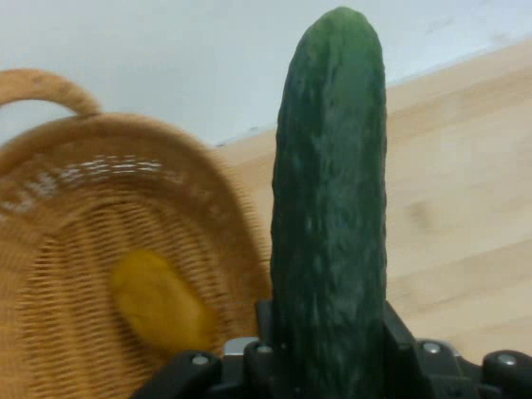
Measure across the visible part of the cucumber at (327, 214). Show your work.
True size ≈ 3.0 cm
Edges: (273, 214), (385, 214)
Size in the image = 385 − 273 = 112 px
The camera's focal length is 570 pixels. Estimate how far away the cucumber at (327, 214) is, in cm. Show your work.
Depth = focal length × true size / size in the image = 570 × 3.0 / 112 = 15.3 cm
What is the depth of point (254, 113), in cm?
47.4
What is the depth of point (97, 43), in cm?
51.4
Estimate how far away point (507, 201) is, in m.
0.408
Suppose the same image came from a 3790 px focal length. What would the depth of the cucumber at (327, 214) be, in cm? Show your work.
Depth = focal length × true size / size in the image = 3790 × 3.0 / 112 = 101.5 cm
